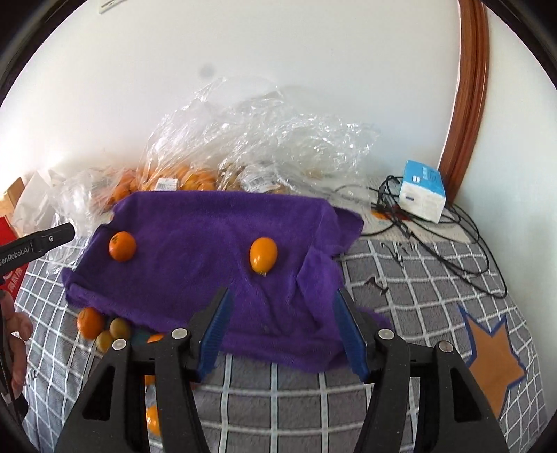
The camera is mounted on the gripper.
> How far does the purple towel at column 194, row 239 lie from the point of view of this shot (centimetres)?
27.6 cm
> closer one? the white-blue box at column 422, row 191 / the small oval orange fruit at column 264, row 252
the small oval orange fruit
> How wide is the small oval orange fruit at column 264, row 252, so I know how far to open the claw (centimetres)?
3.1 cm
